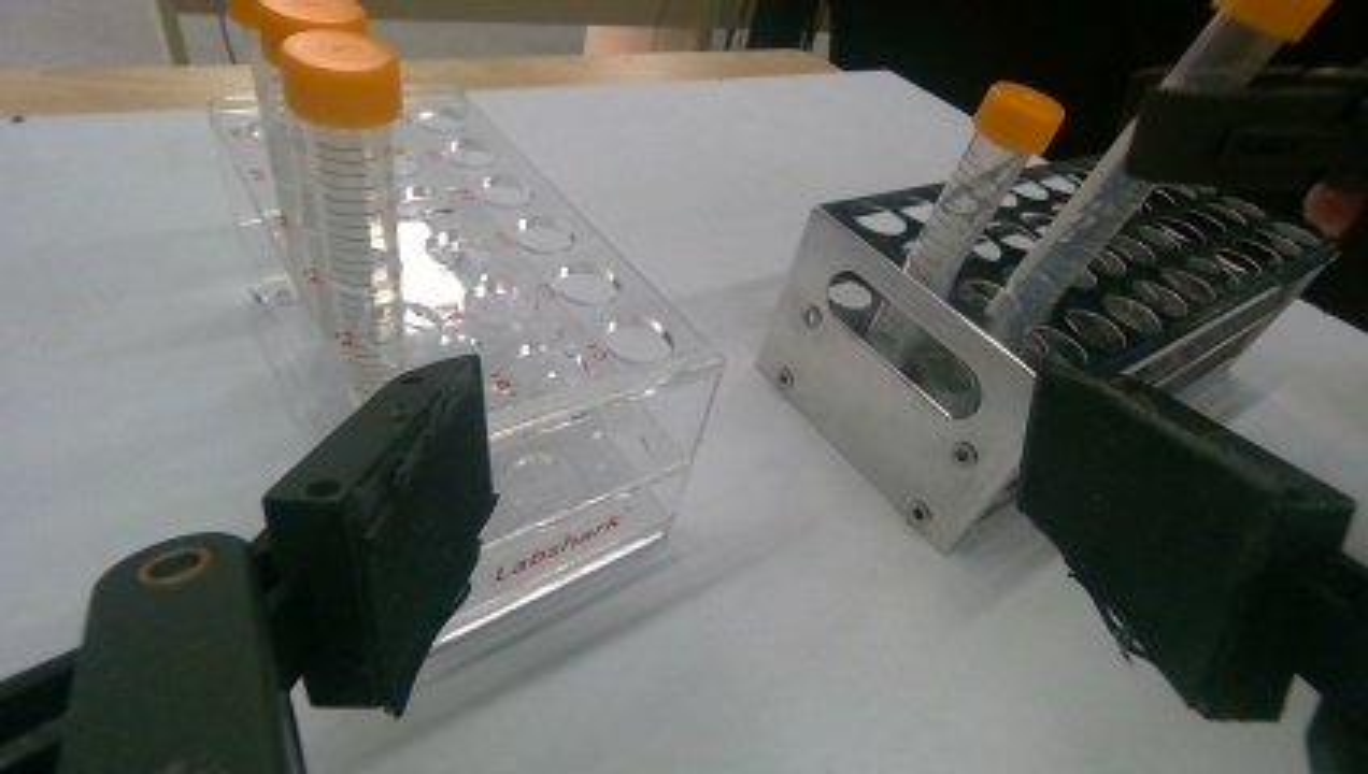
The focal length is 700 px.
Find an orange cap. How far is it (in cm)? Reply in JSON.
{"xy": [340, 69], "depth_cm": 12.7}
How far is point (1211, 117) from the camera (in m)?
0.17
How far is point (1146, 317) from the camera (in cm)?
22.3
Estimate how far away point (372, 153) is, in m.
0.14
